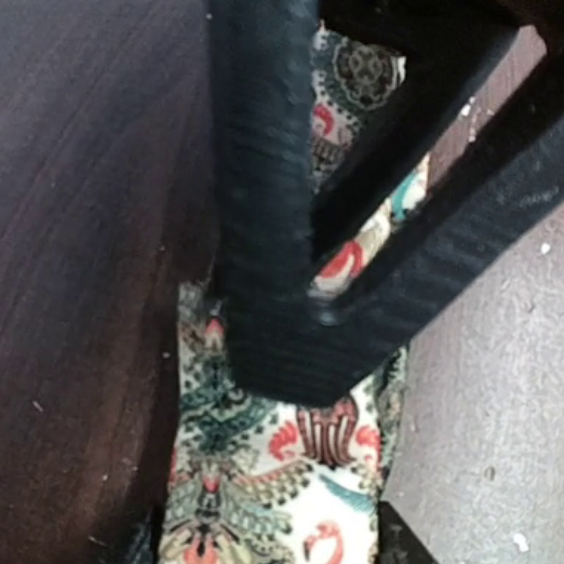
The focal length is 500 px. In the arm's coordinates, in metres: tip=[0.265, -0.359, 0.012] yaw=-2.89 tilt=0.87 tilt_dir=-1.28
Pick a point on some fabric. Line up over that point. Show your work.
Fabric: at (274, 483)
Spot straight below the gripper: (265, 527)
Offset right in the image ≈ 0.002 m
Offset up in the image ≈ 0.009 m
Image right, in the arm's axes = (cos(yaw), sin(yaw)) = (cos(-2.89), sin(-2.89)) = (-0.969, -0.249)
Image up, in the arm's axes = (-sin(yaw), cos(yaw)) = (0.249, -0.969)
Move = offset right × image right + offset up × image up = 0.002 × (-0.969, -0.249) + 0.009 × (0.249, -0.969) = (0.000, -0.009) m
Goal = tip + move = (0.265, -0.359) + (0.000, -0.009) = (0.265, -0.368) m
Distance to move = √(0.000² + (-0.009)²) = 0.009 m
Lined up already (within 0.02 m)? 0.009 < 0.02, so yes
